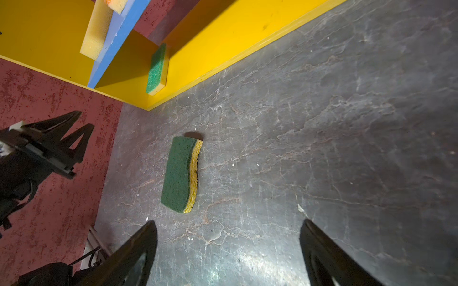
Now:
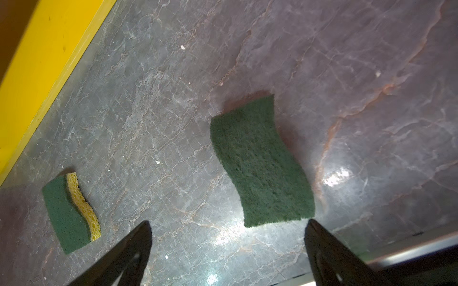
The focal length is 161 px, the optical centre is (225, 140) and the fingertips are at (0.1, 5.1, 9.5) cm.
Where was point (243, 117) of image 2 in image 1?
out of view
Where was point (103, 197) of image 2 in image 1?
[212, 183]
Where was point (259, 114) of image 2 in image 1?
out of view
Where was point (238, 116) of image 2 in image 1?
out of view
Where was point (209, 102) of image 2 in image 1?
out of view
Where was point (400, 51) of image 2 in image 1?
out of view
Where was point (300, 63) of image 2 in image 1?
out of view
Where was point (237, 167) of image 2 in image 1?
out of view
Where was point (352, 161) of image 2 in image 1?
out of view
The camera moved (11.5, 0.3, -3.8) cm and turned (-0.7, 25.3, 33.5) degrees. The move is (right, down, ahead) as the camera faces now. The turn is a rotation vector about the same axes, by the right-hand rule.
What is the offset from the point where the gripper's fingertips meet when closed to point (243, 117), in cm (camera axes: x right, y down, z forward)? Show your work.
Match in image 1: out of view, so can't triangulate
Depth by eye ≈ 15.5 cm
Right of the camera ≈ 1.7 cm
Down from the camera ≈ -2.0 cm
Offset = (right, down, depth) - fingertips = (1.7, -2.0, 15.5) - (0.1, 5.1, 9.5) = (1.6, -7.1, 6.0) cm
Between the fingers? no
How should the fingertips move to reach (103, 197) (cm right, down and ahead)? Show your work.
Match in image 1: (212, 183)
Lens distortion: small
With the camera's turn undone = (212, 183) rotated by (0.7, -25.3, -33.5) degrees = (168, 207)
Parallax in x = 168 - 103 = 65 px
Pixels from centre = 168 - 225 = -57 px
Depth = (focal length × move right - pixels from centre × move ahead) / parallax = (161 × 11.5 - (-57) × (-3.8)) / 65 = (1851.5 - 216.6) / 65 = 1634.9 / 65 = 25.2 cm
Right of the camera ≈ -19.3 cm
Down from the camera ≈ 8.4 cm
Offset = (right, down, depth) - fingertips = (-19.3, 8.4, 25.2) - (0.1, 5.1, 9.5) = (-19.4, 3.3, 15.7) cm
Between the fingers? no
